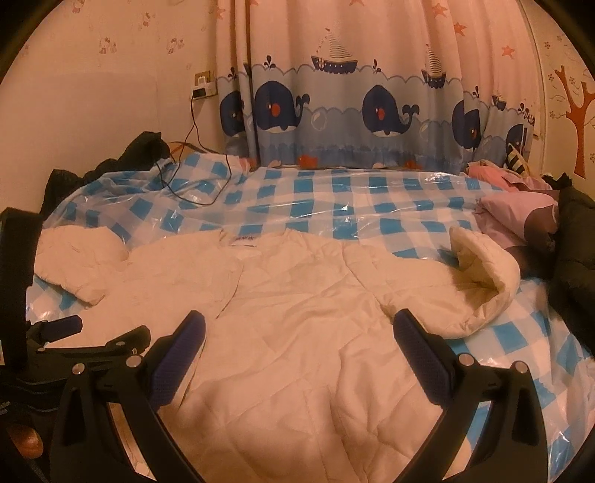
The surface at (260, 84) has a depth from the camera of 72.8 centimeters.
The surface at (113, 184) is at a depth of 47.2 centimeters.
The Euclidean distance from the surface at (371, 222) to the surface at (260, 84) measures 70.5 centimeters.
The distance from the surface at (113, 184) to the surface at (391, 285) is 72.7 centimeters.
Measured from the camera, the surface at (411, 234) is 47.0 centimeters away.
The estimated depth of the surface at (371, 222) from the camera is 52.5 centimeters.
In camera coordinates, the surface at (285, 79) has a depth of 76.0 centimeters.
